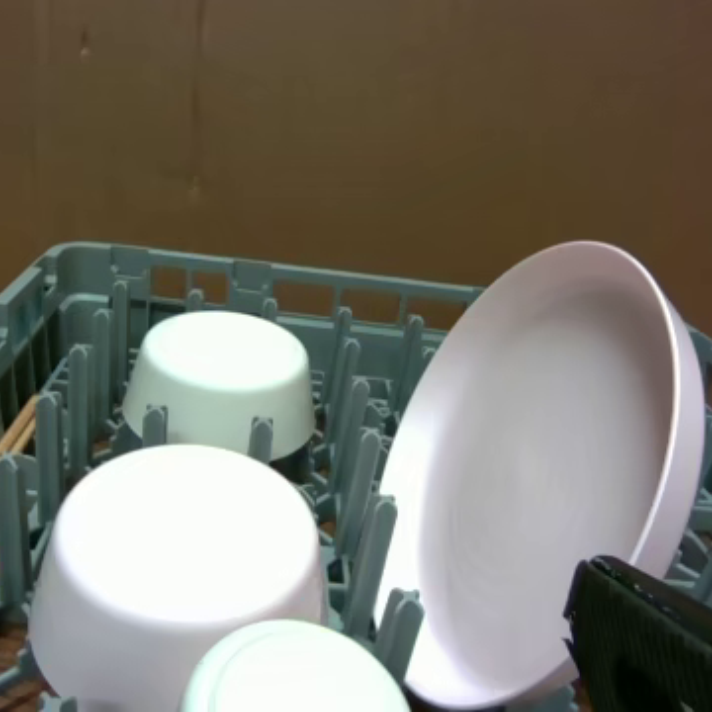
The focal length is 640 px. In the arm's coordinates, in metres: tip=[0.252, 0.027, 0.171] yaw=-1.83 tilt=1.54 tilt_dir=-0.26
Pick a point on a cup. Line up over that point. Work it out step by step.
Cup: pixel (182, 556)
Where the gripper would land: below the picture
Error right in the picture: about -0.020 m
Error up in the picture: about 0.098 m
Picture right, in the arm's axes = (cos(yaw), sin(yaw)) = (cos(-1.83), sin(-1.83)) = (-0.256, -0.967)
Picture up, in the arm's axes = (-sin(yaw), cos(yaw)) = (0.967, -0.256)
Move = error right * picture right + error up * picture up = -0.020 * (-0.256, -0.967) + 0.098 * (0.967, -0.256) = (0.100, -0.006) m
New position = tip + move = (0.252, 0.027) + (0.100, -0.006) = (0.352, 0.021) m
Distance to move = sqrt(0.100^2 + (-0.006)^2) = 0.100 m
Lined up before the move (within 0.02 m)? 0.100 >= 0.02, so no
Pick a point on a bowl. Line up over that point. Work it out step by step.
Bowl: pixel (222, 362)
Where the gripper would land: below the picture
Error right in the picture: about -0.017 m
Error up in the picture: about 0.248 m
Picture right, in the arm's axes = (cos(yaw), sin(yaw)) = (cos(-1.83), sin(-1.83)) = (-0.256, -0.967)
Picture up, in the arm's axes = (-sin(yaw), cos(yaw)) = (0.967, -0.256)
Move = error right * picture right + error up * picture up = -0.017 * (-0.256, -0.967) + 0.248 * (0.967, -0.256) = (0.244, -0.047) m
New position = tip + move = (0.252, 0.027) + (0.244, -0.047) = (0.496, -0.020) m
Distance to move = sqrt(0.244^2 + (-0.047)^2) = 0.248 m
Lined up before the move (within 0.02 m)? 0.248 >= 0.02, so no
